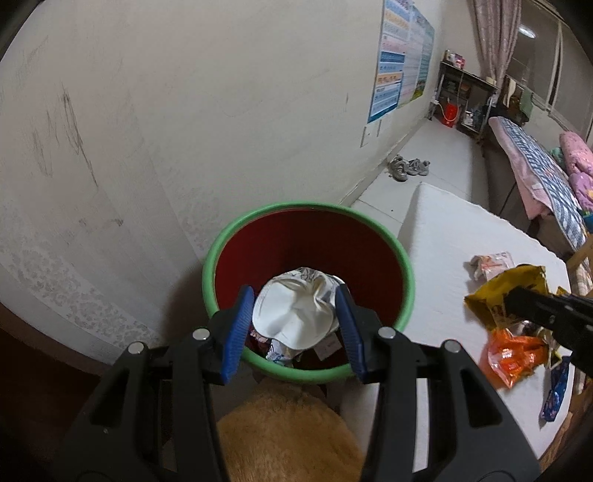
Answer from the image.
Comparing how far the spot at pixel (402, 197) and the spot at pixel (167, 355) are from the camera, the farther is the spot at pixel (402, 197).
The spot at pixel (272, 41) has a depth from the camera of 10 inches.
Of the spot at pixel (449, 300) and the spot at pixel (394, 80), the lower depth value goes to the spot at pixel (449, 300).
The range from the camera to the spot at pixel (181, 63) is 7 inches.
